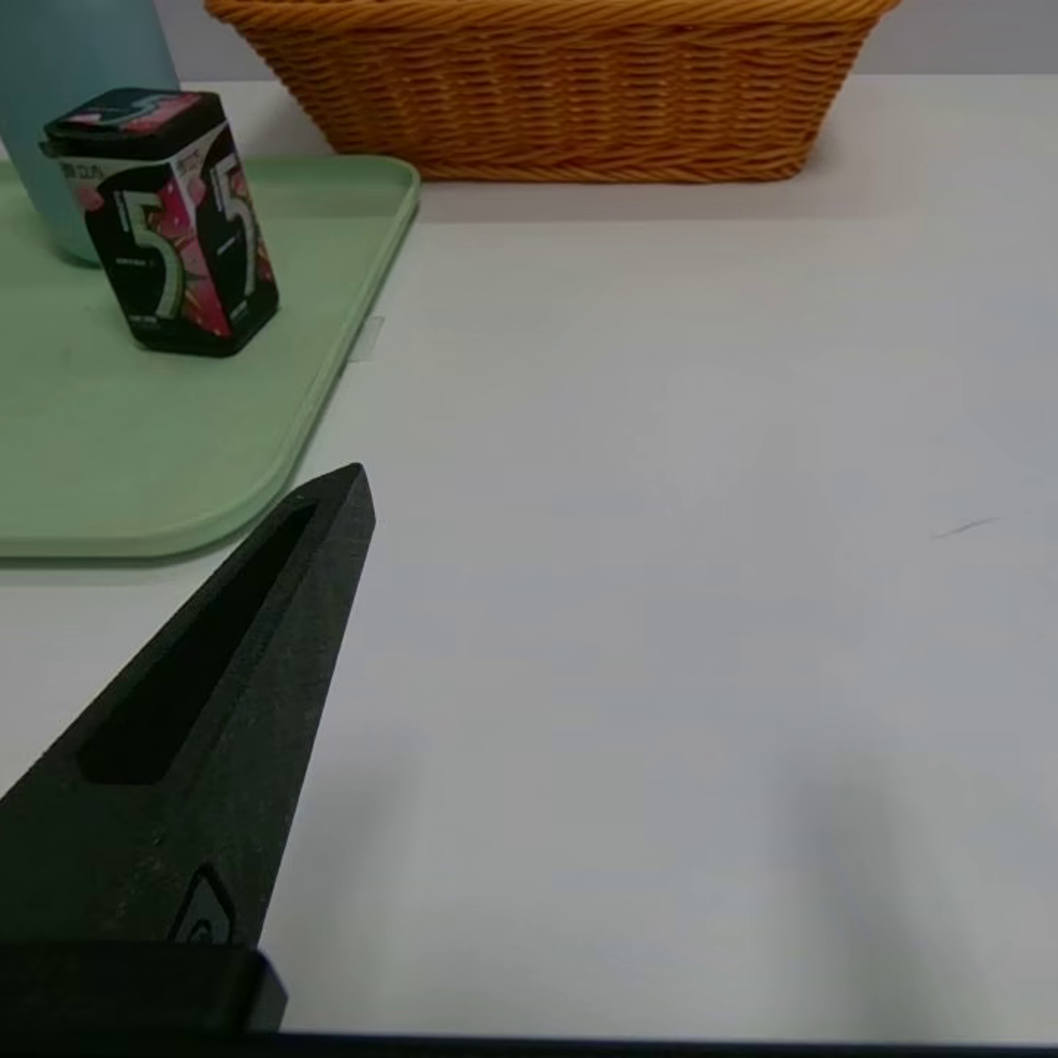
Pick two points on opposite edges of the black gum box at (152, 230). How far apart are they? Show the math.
Real size ≈ 5.3 cm
Edge pixels: (99, 256), (247, 187)
Apparent size = sqrt((247 - 99)^2 + (256 - 187)^2) = 163 px
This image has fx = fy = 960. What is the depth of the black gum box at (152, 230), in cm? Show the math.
Distance from the camera = focal length * real size / apparent size = 960 * 5.3 / 163 = 31.2 cm
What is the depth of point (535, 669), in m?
0.231
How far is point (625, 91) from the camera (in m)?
0.410
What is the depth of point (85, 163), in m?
0.293
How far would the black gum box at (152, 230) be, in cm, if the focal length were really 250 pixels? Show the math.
Distance from the camera = focal length * real size / apparent size = 250 * 5.3 / 163 = 8.1 cm
